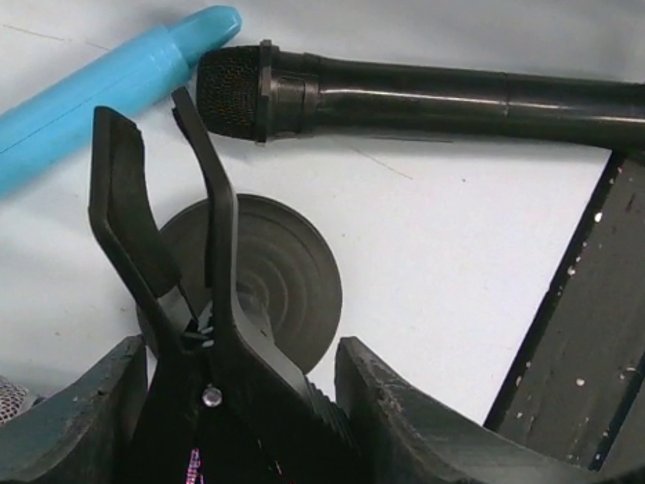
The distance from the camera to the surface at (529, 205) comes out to 339 mm.
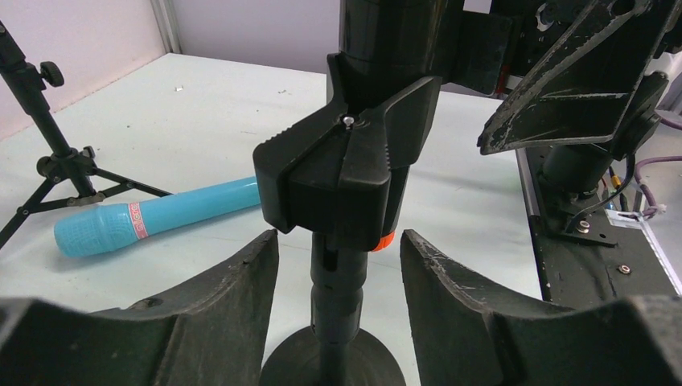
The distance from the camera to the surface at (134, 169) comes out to 443 mm.
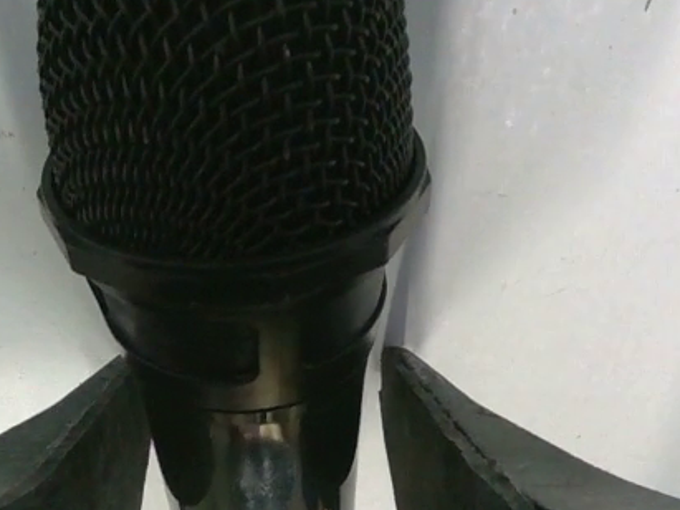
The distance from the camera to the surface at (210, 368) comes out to 94 mm.
